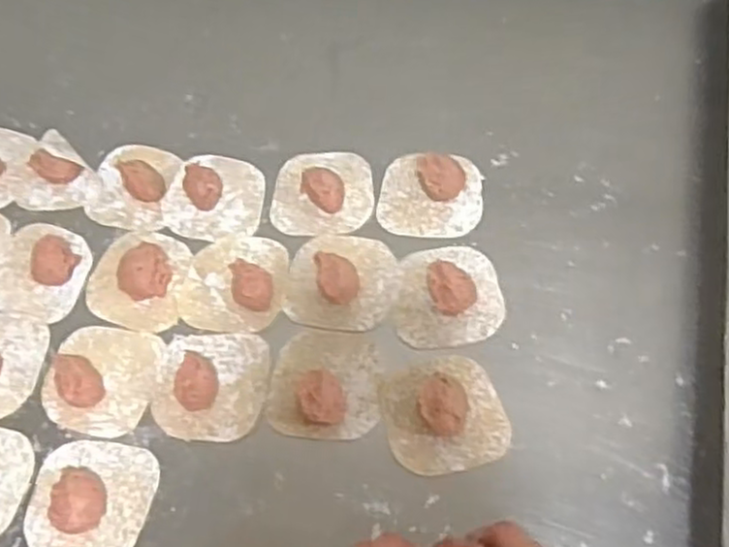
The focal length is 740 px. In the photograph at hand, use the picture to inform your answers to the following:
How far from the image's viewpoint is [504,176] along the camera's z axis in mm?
584

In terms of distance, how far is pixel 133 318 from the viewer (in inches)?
21.24

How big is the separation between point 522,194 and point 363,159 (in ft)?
0.423

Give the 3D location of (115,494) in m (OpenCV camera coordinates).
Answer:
(-0.161, 0.143, 0.478)

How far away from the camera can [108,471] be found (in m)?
0.485

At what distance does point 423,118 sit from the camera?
2.027 ft

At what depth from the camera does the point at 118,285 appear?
0.553m

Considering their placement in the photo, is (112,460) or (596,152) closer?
(112,460)

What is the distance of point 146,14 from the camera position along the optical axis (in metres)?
0.691

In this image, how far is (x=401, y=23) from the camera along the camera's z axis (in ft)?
2.213

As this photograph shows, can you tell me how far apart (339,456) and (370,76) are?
1.093 feet

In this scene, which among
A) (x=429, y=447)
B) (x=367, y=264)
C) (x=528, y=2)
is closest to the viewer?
(x=429, y=447)

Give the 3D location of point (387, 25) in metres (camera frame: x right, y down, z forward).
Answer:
(0.021, -0.225, 0.675)

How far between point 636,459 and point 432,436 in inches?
5.14

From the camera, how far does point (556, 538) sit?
46.1 cm

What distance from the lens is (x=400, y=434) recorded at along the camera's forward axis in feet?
1.615

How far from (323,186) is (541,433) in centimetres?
23.7

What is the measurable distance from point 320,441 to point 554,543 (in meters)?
0.159

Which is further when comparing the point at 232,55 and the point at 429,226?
the point at 232,55

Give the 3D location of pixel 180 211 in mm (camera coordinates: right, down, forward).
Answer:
(-145, -48, 582)

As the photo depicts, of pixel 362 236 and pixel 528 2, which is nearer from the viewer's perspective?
pixel 362 236

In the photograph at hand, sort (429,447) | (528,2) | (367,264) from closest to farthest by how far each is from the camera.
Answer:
(429,447) → (367,264) → (528,2)

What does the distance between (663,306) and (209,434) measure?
1.075 ft
